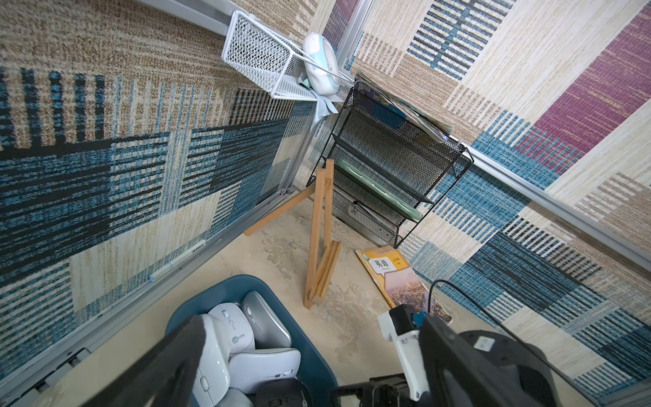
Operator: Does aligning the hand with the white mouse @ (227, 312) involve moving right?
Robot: no
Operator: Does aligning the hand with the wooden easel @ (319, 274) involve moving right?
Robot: yes
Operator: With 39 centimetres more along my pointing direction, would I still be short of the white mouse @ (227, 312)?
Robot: no
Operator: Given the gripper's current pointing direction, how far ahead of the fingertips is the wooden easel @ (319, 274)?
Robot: approximately 31 centimetres
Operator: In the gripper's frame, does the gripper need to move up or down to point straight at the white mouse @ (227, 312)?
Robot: down
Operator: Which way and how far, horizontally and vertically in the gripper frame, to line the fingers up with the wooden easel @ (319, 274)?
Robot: 1 centimetre right, 28 centimetres down
